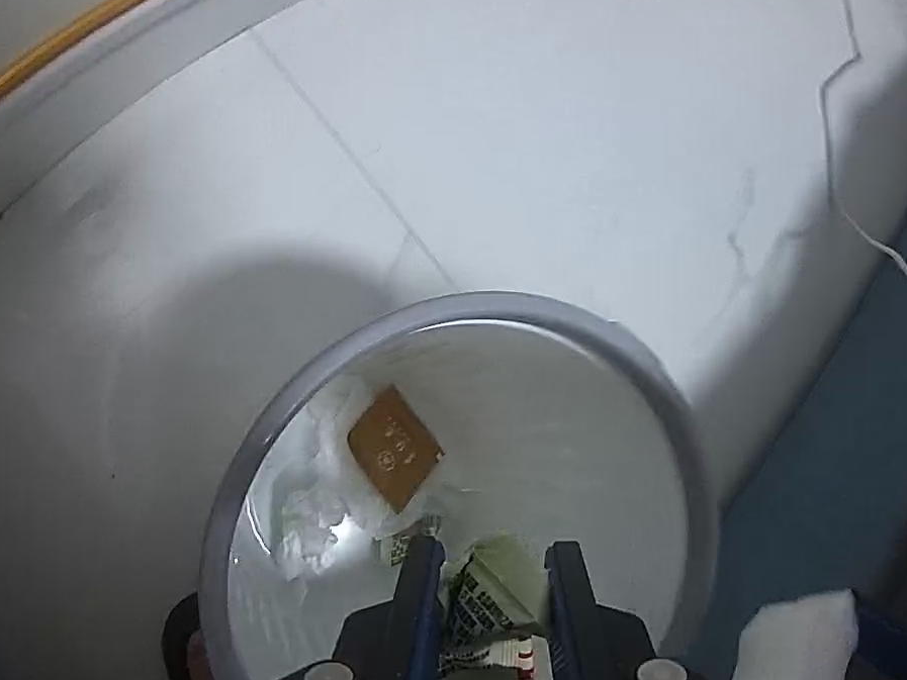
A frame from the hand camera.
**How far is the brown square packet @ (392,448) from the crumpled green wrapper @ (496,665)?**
~27.7 cm

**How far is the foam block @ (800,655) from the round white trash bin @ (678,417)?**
~12.9 cm

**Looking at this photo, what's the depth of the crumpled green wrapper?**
~11.9 cm

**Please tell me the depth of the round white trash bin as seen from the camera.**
~24.3 cm

